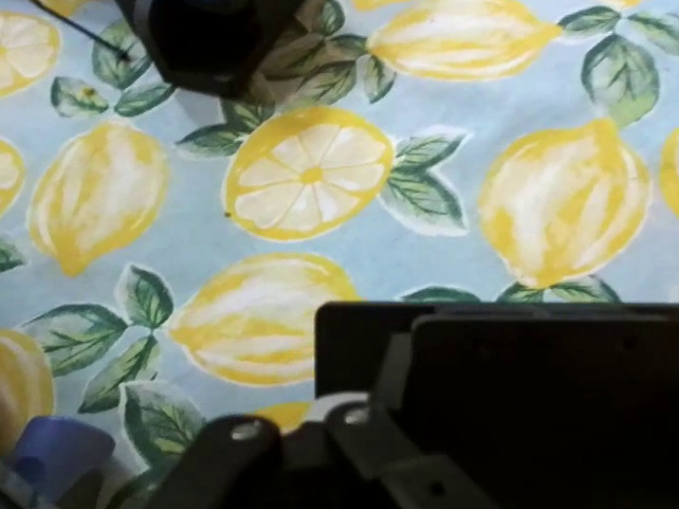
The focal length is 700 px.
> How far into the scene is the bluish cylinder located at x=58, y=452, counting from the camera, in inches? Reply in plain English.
The bluish cylinder located at x=58, y=452 appears at a camera distance of 9.8 inches.
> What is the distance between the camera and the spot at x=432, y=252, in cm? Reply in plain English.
Along the camera's viewing axis, the spot at x=432, y=252 is 29.7 centimeters out.
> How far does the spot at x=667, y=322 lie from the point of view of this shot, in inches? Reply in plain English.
The spot at x=667, y=322 is at a depth of 5.4 inches.
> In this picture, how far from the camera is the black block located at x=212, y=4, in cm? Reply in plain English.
The estimated depth of the black block located at x=212, y=4 from the camera is 34.5 centimeters.
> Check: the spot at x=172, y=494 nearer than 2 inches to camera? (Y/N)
N
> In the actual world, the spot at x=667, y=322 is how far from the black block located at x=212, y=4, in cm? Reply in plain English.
Taking depth into account, the spot at x=667, y=322 and the black block located at x=212, y=4 are 27.8 centimeters apart.
